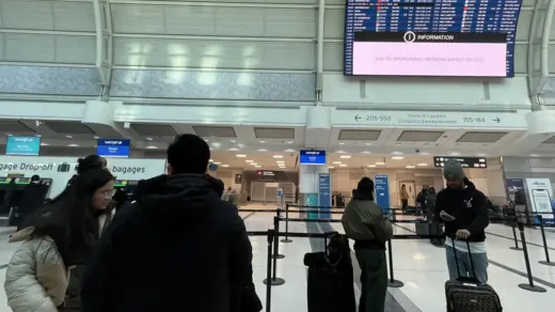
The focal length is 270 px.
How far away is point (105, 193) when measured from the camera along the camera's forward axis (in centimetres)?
153

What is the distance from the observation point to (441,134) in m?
9.36

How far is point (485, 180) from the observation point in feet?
44.6

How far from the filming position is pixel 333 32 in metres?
9.57

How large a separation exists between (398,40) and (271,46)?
14.3 feet

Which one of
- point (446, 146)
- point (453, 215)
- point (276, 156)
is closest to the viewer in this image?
point (453, 215)

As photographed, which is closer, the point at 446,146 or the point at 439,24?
the point at 439,24

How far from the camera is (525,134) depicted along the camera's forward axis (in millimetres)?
8601

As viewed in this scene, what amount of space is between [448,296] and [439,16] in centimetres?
950

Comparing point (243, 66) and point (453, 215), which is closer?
point (453, 215)

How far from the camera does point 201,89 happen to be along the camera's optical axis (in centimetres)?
972

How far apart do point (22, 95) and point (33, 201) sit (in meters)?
4.13

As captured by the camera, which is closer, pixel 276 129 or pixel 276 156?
pixel 276 129

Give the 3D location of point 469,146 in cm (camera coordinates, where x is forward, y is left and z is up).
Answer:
(1072, -787, 38)

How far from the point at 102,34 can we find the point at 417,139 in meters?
11.7

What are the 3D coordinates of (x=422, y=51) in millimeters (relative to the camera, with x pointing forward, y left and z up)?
(8742, -4815, 3454)

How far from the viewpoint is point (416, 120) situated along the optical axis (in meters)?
8.80

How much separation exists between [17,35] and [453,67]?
14728 millimetres

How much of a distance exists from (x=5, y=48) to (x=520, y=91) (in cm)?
1758

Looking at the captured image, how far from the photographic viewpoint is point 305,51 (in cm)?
980

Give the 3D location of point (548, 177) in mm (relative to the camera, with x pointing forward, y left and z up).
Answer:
(11427, -12042, -962)

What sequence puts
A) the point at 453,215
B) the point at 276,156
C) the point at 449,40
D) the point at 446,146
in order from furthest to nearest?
the point at 276,156 > the point at 446,146 > the point at 449,40 > the point at 453,215

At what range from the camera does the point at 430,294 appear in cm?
326
